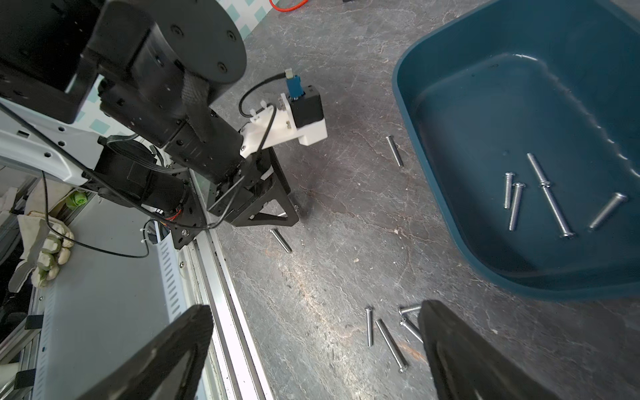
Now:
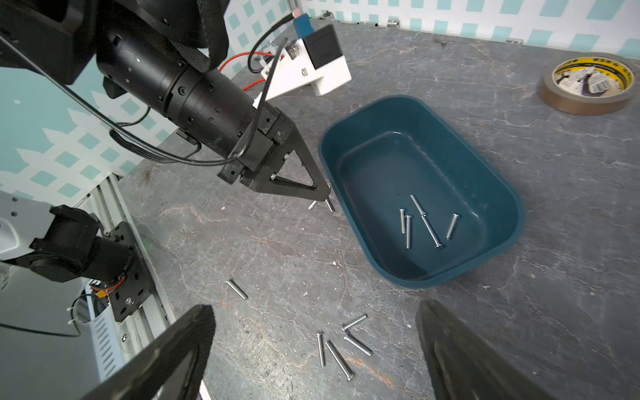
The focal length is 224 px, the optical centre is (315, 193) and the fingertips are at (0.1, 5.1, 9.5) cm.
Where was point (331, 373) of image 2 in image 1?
[379, 355]
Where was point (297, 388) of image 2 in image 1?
[339, 358]
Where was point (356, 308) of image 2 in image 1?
[420, 291]
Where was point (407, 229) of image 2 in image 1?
[514, 202]
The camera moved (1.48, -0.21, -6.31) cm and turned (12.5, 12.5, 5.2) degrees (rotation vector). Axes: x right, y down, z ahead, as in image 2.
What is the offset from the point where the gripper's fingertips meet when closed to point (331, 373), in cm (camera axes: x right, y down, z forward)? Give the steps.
Same point in image 1: (379, 355)
Lens distortion: small
Corrected for the turn = (379, 355) rotated by (-12.5, -12.5, -5.2) degrees = (355, 427)
Disparity in y = 427 − 373 = 54 px
Pixels from centre = 427 − 193 = 234 px
Depth = (focal length × move down − pixels from centre × move ahead) ÷ disparity = (224 × (-0.21) − 234 × (-6.31)) ÷ 54 = (-47.04 − (-1476.54)) ÷ 54 = 1429.5 ÷ 54 = 26.5 cm
Right of the camera ≈ 1.9 cm
Down from the camera ≈ 19.8 cm
From the fingertips = (right, down, depth) − fingertips = (1.9, 19.8, 26.5) − (0.1, 5.1, 9.5) = (1.8, 14.7, 17.0) cm
Between the fingers? no
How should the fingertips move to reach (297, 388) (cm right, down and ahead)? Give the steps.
Same point in image 1: (339, 358)
Lens distortion: small
Corrected for the turn = (339, 358) rotated by (-12.5, -12.5, -5.2) degrees = (310, 446)
Disparity in y = 446 − 388 = 58 px
Pixels from centre = 446 − 193 = 253 px
Depth = (focal length × move down − pixels from centre × move ahead) ÷ disparity = (224 × (-0.21) − 253 × (-6.31)) ÷ 58 = (-47.04 − (-1596.43)) ÷ 58 = 1549.39 ÷ 58 = 26.7 cm
Right of the camera ≈ -2.1 cm
Down from the camera ≈ 21.7 cm
From the fingertips = (right, down, depth) − fingertips = (-2.1, 21.7, 26.7) − (0.1, 5.1, 9.5) = (-2.2, 16.6, 17.2) cm
Between the fingers? no
